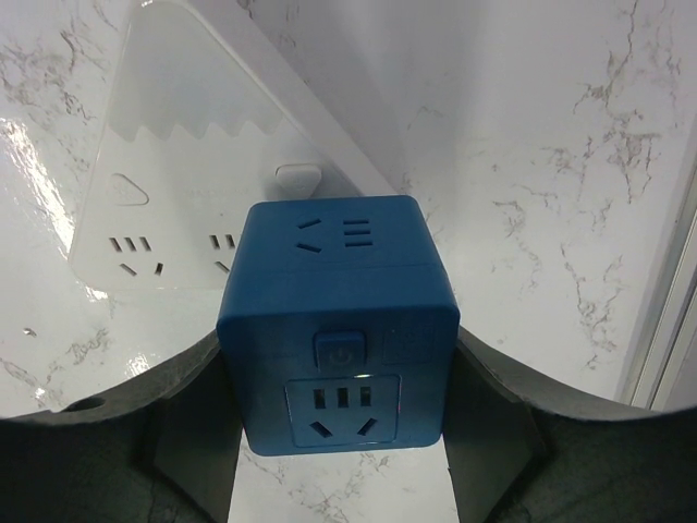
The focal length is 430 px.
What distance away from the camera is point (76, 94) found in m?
0.176

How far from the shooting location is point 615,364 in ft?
0.799

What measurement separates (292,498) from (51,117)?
0.299 metres

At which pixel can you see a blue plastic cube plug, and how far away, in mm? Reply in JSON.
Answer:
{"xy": [340, 328], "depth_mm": 102}

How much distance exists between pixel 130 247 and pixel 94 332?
0.103m

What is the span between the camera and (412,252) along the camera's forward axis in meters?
0.116

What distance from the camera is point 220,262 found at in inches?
7.01

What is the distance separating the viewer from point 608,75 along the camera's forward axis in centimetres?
16.5

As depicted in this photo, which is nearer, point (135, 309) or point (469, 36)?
point (469, 36)

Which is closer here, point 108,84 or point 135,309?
point 108,84

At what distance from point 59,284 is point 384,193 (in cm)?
18.2

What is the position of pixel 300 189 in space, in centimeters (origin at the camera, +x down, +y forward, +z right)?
(-2.6, 15.3, -1.7)

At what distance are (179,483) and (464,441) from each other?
0.219ft

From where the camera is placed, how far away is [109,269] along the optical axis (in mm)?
183

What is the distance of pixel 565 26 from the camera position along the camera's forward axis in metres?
0.157

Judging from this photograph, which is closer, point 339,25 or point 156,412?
point 156,412

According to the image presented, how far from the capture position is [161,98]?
132 mm

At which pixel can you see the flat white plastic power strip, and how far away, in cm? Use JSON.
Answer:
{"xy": [164, 208], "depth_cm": 16.0}

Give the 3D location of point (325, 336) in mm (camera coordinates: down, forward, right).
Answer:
(18, 102, -5)
